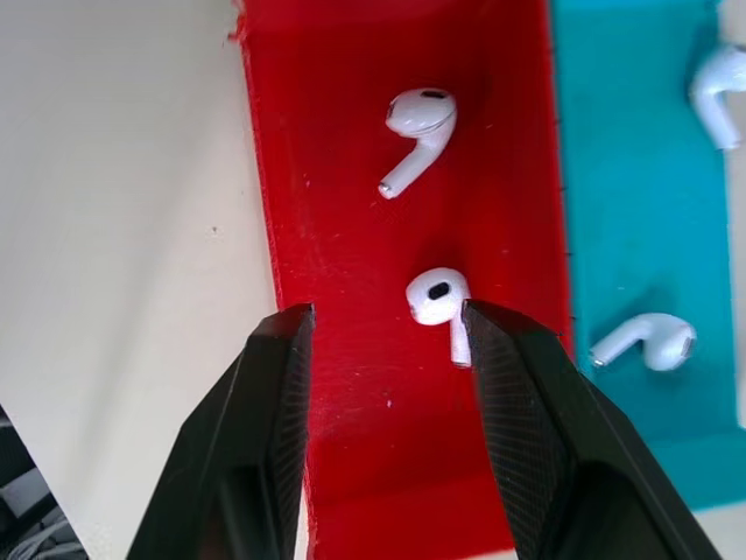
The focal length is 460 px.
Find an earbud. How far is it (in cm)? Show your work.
Location: (421, 116)
Edges: (414, 180), (424, 88)
Apparent span = sqrt((424 - 414)^2 + (180 - 88)^2) = 93 px
Physical span ≈ 2.8 cm
Depth = focal length * physical span / apparent span = 460 * 2.8 / 93 = 13.8 cm
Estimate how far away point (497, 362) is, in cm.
7.9
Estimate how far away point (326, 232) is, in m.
0.164
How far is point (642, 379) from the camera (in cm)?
17.8
